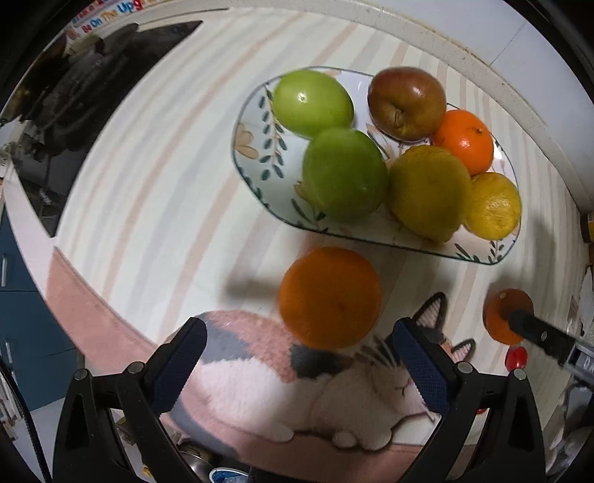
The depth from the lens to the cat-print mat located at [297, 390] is 0.16 m.
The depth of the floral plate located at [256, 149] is 0.16 m.
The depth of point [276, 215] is 0.14 m.
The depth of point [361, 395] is 0.16 m.
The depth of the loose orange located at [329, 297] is 0.12 m.
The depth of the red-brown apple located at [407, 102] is 0.12 m.
